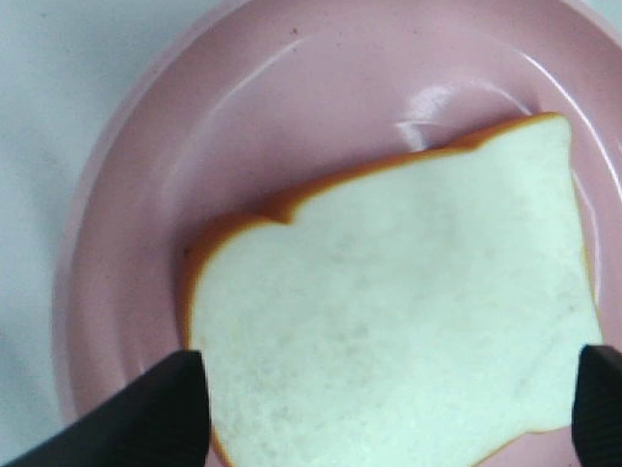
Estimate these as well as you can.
Input: Teleop check — nudging the hand 5.8 centimeters forward, would it still be short of the plate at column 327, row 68? Return a boolean.
Output: true
Input: Operator question: how far should I jog the arm left/right and up/down to center on the plate, in cm? Use a full sentence.
Output: Lining up the fingers on the plate means moving them 1.7 centimeters to the left and 5.4 centimeters up.
